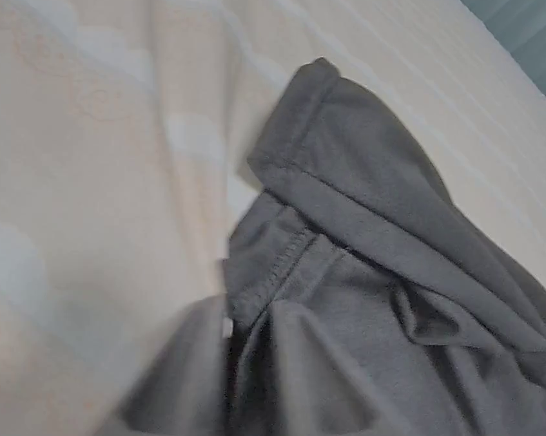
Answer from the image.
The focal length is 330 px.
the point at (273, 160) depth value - 0.13 m
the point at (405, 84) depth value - 0.25 m
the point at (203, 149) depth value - 0.12 m
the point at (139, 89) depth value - 0.11 m
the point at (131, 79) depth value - 0.11 m
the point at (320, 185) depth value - 0.13 m
